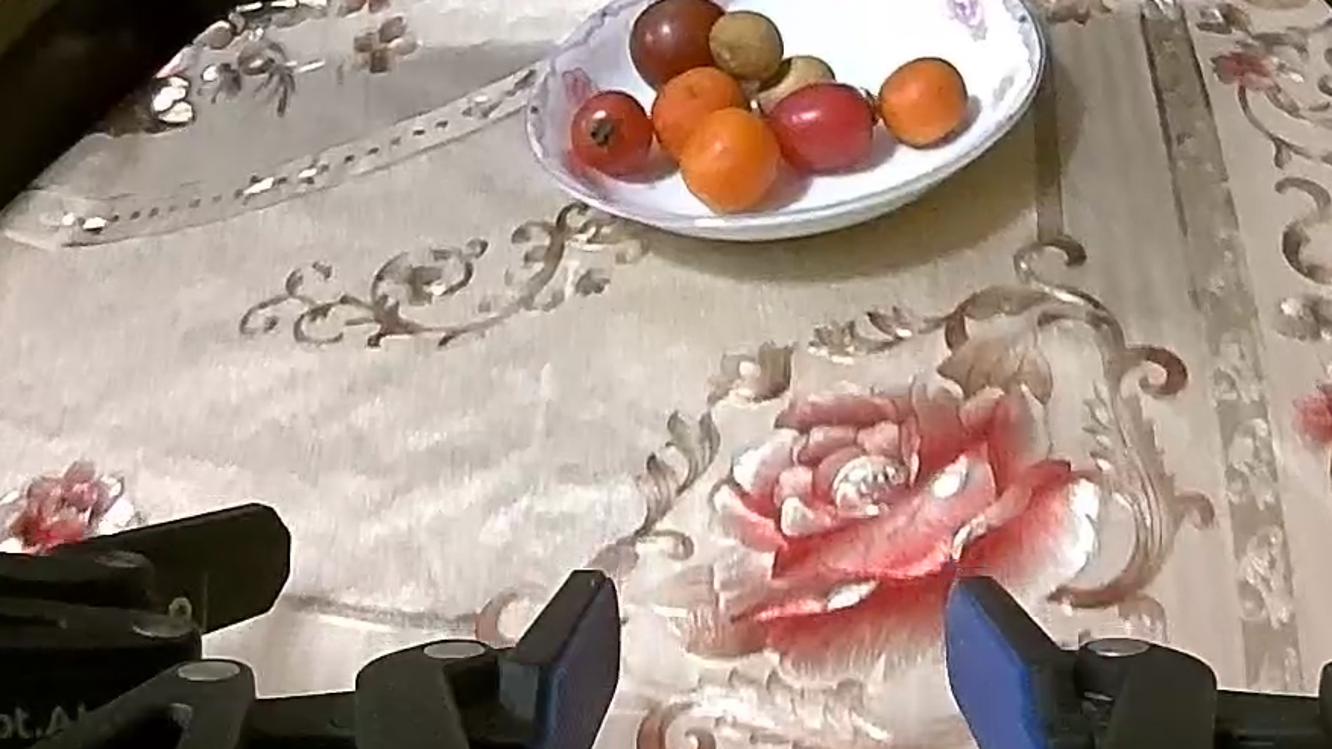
**Question:** Is it false that the white floral plate located at (866,6) sits right of the photo's centre?
**Answer:** no

**Question:** If the white floral plate located at (866,6) were shoved to the left across the picture, would it head toward the middle or the edge?
**Answer:** the middle

**Question:** If this photo were mirrored left to right, would the part of the floral cloth located at (1153,377) end up on the left half?
**Answer:** yes

